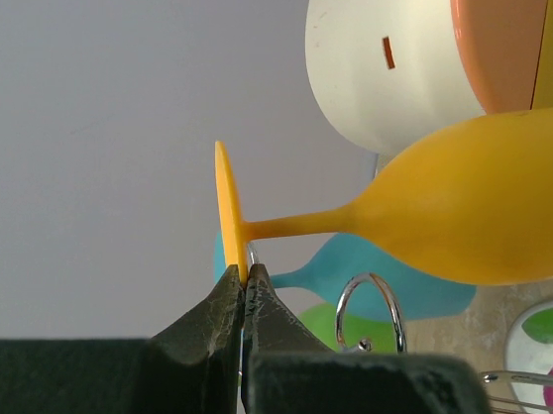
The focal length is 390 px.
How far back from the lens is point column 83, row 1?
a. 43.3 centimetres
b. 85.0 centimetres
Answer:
a
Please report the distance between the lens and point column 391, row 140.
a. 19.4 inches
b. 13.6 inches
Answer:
b
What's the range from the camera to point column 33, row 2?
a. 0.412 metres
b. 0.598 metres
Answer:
a
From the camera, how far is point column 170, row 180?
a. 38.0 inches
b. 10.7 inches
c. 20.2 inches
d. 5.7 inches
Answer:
c
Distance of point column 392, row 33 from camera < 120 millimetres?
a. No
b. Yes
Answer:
a
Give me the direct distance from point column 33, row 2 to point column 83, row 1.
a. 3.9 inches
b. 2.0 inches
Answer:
b
